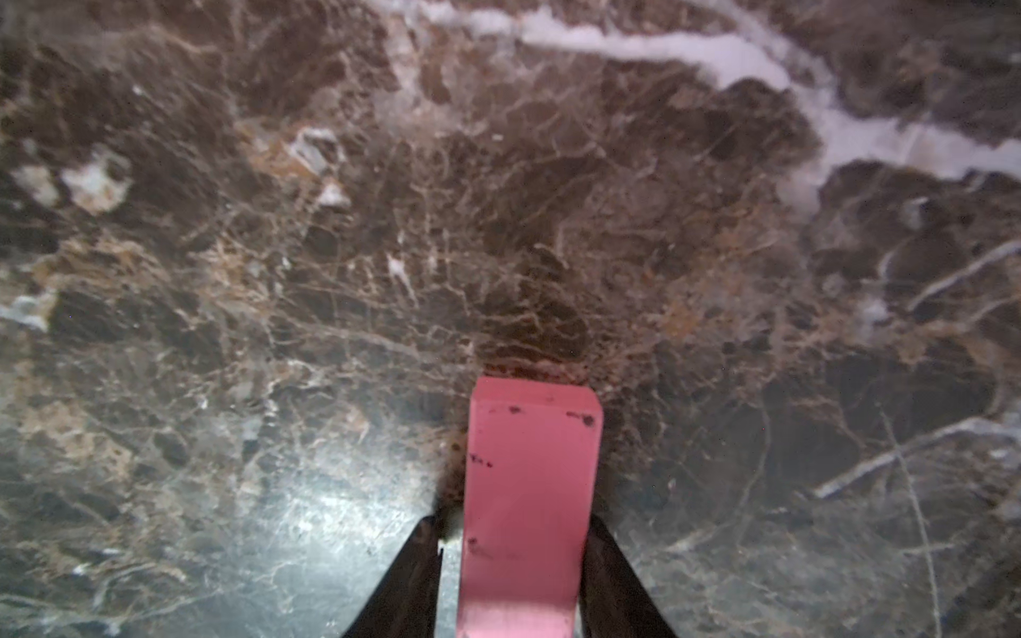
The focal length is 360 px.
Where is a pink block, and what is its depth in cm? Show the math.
Pixel: (536, 424)
Edge pixels: (464, 506), (589, 516)
Span in the image = √((589 - 464)² + (516 - 506)²) = 125 px
Physical span ≈ 2.8 cm
Distance from the camera = focal length · physical span / span in the image = 360 · 2.8 / 125 = 8.1 cm
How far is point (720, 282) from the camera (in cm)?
8.5
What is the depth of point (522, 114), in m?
0.08
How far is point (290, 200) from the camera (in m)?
0.09
